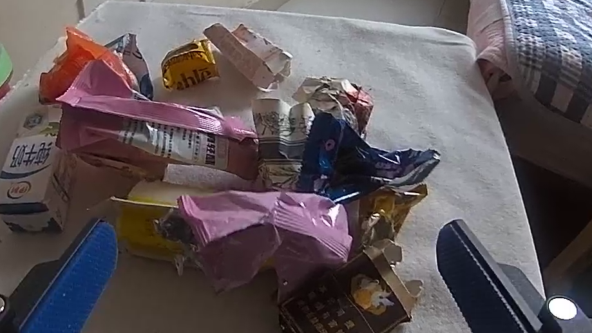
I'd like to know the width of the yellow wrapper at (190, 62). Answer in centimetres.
~5.5 cm.
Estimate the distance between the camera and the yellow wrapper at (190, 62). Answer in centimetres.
~38.3 cm.
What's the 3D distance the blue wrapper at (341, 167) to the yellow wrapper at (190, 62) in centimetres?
~20.2 cm.
